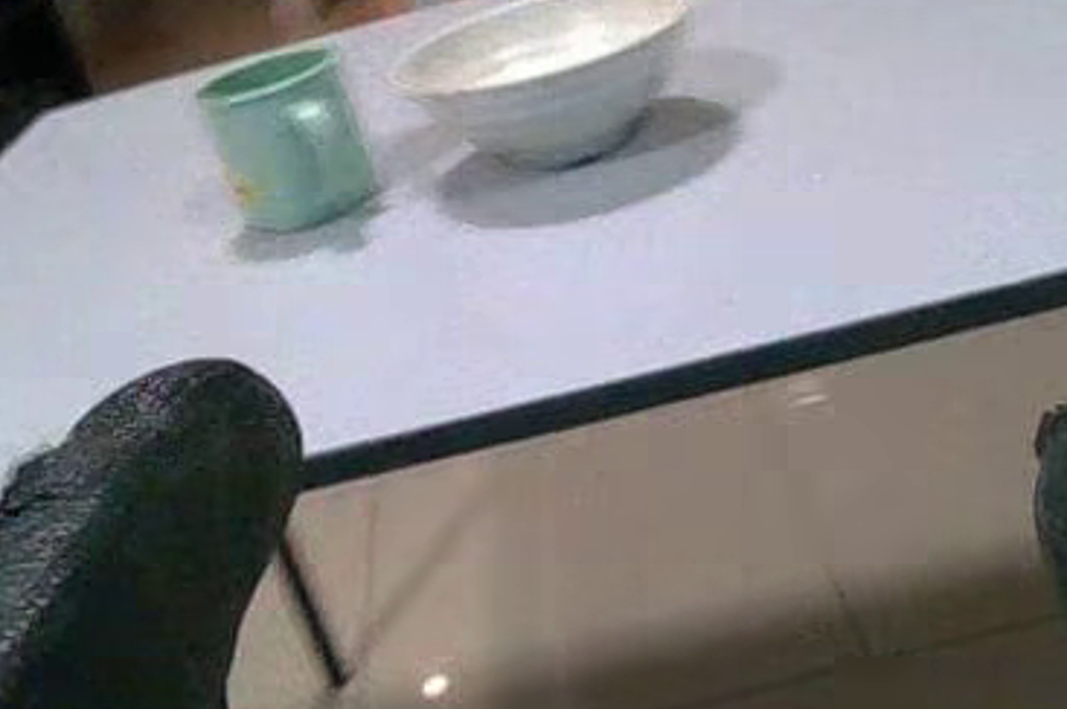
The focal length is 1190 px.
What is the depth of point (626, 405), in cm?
40.2
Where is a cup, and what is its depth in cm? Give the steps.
Pixel: (280, 120)
Opposite edges: (226, 161), (353, 119)
Span in the image = sqrt((353 - 226)**2 + (161 - 119)**2) = 134 px
Physical span ~ 6.6 cm
Distance = focal length * physical span / span in the image = 1190 * 6.6 / 134 = 58.6 cm
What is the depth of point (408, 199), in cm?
59.8
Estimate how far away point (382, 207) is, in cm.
59.9
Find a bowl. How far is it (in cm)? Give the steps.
Pixel: (545, 82)
Opposite edges: (437, 118), (682, 36)
Span in the image = sqrt((682 - 437)**2 + (118 - 36)**2) = 258 px
Physical span ~ 12.1 cm
Distance = focal length * physical span / span in the image = 1190 * 12.1 / 258 = 55.8 cm
